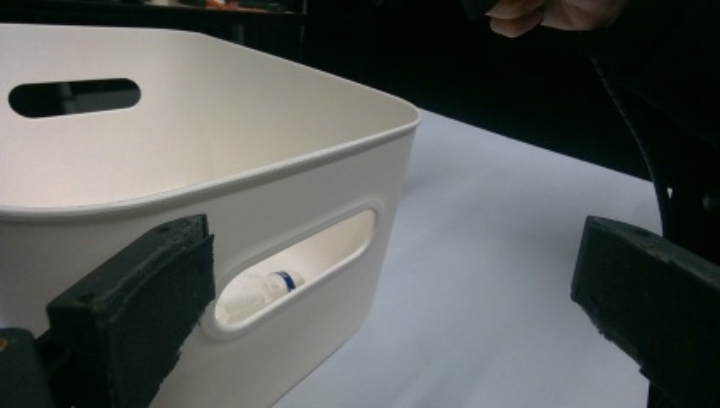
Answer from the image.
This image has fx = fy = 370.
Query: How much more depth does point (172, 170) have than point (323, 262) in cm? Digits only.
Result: 6.4
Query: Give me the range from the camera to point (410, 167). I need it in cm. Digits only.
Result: 49.3
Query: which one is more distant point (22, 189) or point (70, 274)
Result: point (22, 189)
